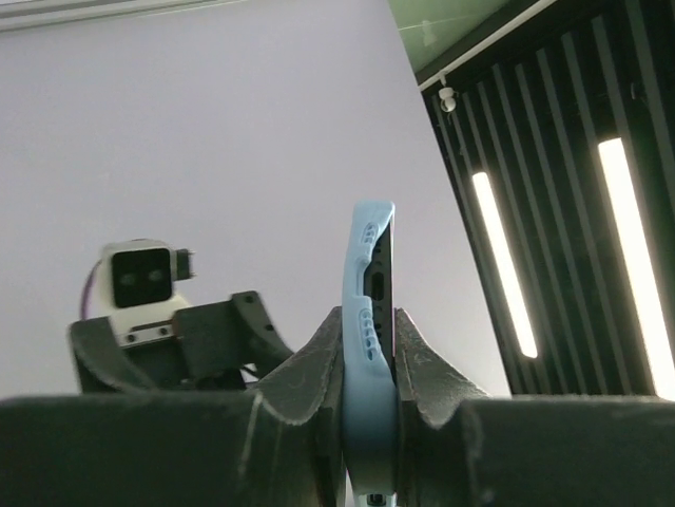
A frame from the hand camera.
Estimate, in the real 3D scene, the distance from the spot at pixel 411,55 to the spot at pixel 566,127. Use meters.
about 0.88 metres
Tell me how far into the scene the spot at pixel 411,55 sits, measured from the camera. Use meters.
about 2.35 metres
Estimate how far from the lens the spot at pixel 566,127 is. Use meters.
about 1.97 metres
